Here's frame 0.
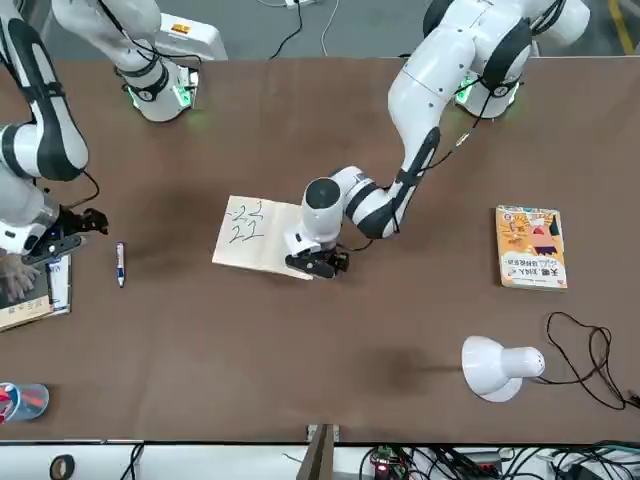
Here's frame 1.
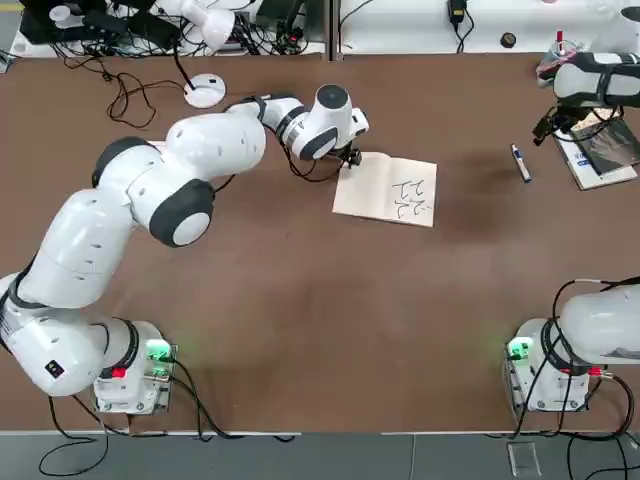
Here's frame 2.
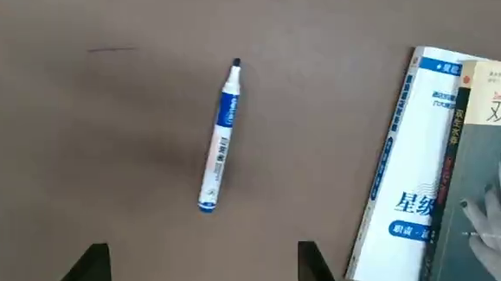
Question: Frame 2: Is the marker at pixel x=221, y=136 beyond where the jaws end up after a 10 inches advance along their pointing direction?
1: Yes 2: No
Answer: 2

